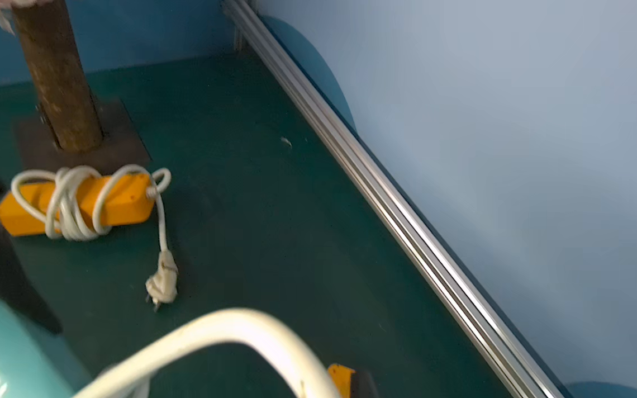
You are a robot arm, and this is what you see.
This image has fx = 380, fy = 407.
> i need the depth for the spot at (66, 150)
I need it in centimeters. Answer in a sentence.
From the viewpoint of this photo, the spot at (66, 150) is 54.6 centimeters away.
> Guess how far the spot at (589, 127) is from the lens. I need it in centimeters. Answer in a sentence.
Relative to the camera, the spot at (589, 127) sits at a depth of 32.4 centimeters.
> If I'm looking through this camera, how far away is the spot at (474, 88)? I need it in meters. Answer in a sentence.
The spot at (474, 88) has a depth from the camera of 0.411 meters.
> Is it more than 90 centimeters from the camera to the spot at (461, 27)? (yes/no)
no
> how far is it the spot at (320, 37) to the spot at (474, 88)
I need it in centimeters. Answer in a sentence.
The distance of the spot at (320, 37) from the spot at (474, 88) is about 30.5 centimeters.
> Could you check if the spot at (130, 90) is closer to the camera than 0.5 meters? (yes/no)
no
